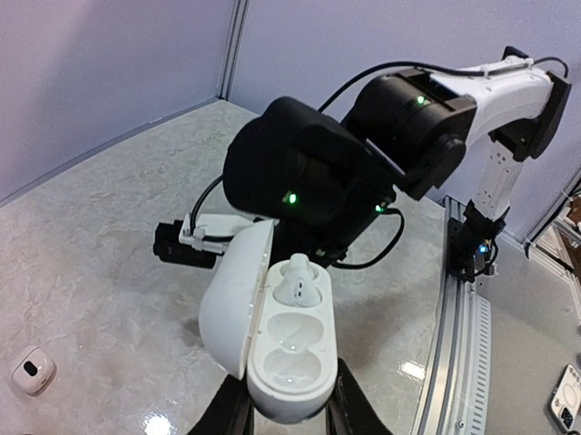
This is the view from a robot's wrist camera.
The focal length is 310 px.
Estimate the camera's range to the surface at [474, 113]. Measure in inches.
7.5
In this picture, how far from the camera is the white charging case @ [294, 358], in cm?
7.4
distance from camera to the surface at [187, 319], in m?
0.356
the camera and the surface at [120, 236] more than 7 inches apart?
yes
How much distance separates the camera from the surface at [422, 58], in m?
0.630
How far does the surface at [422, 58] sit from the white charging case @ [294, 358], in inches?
30.0
